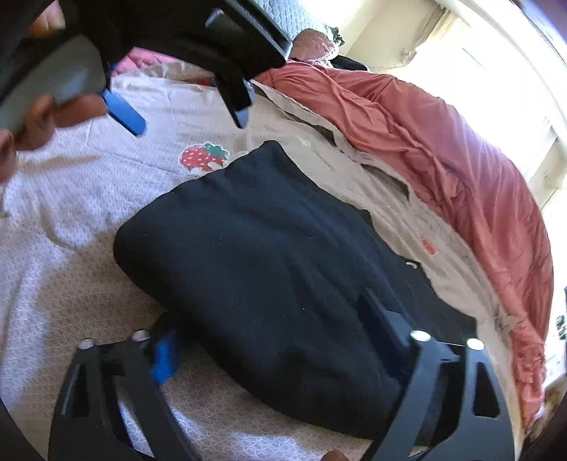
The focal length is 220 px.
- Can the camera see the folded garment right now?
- yes
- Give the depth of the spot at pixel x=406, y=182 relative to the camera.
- In camera coordinates, the spot at pixel x=406, y=182 has a depth of 450 millimetres.
